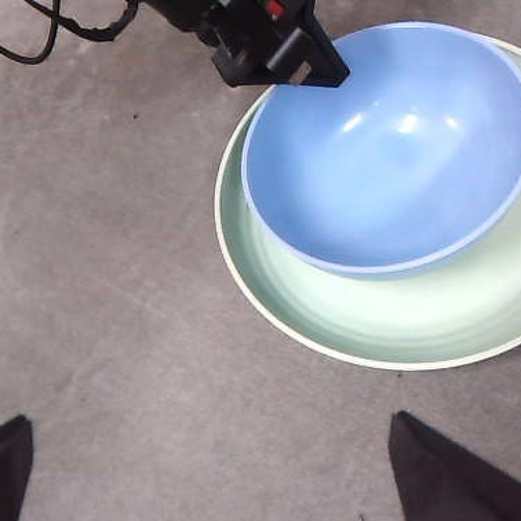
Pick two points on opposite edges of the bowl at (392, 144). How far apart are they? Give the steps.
True size ≈ 13.6 cm
Edges: (279, 239), (510, 60)
Apparent size = sqrt((510 - 279)^2 + (239 - 60)^2) = 292 px
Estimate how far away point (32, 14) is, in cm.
47.7
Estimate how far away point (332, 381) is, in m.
0.322
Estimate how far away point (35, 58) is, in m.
0.456
